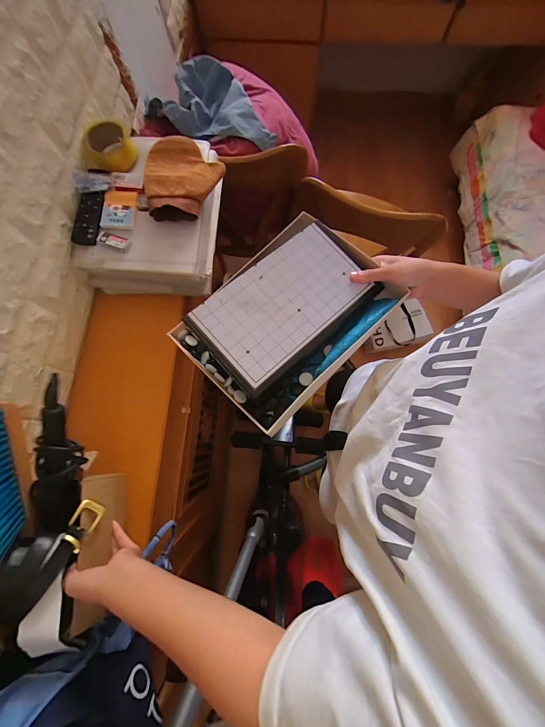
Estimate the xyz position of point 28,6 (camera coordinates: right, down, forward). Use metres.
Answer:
(-0.395, -0.580, 0.456)

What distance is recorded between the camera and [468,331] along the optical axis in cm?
28.6

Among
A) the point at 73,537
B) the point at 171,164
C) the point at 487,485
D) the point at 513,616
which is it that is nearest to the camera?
the point at 513,616

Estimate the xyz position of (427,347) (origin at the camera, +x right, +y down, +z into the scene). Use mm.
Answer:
(176, -19, 327)

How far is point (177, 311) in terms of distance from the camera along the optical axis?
0.81 metres

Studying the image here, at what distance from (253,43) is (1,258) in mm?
1475

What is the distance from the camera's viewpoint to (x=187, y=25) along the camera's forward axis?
3.550 ft

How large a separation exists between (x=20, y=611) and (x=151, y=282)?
560 mm

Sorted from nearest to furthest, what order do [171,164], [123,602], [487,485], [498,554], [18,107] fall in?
1. [498,554]
2. [487,485]
3. [123,602]
4. [18,107]
5. [171,164]

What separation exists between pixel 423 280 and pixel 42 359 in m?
0.66

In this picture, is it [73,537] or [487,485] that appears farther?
[73,537]

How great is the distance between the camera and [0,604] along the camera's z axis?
365 millimetres

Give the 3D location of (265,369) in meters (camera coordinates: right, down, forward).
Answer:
(-0.009, 0.007, 0.387)

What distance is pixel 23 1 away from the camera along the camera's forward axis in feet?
1.47

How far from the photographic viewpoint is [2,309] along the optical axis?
44.7 centimetres

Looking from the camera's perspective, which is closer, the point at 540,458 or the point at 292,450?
the point at 540,458

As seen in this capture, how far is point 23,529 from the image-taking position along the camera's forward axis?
1.390 ft

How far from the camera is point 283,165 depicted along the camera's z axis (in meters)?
0.77

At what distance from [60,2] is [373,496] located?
958mm

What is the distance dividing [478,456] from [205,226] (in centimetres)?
62.9

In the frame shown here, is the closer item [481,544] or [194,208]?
[481,544]

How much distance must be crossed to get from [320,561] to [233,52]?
2.01m

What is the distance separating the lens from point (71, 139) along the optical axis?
56.4cm
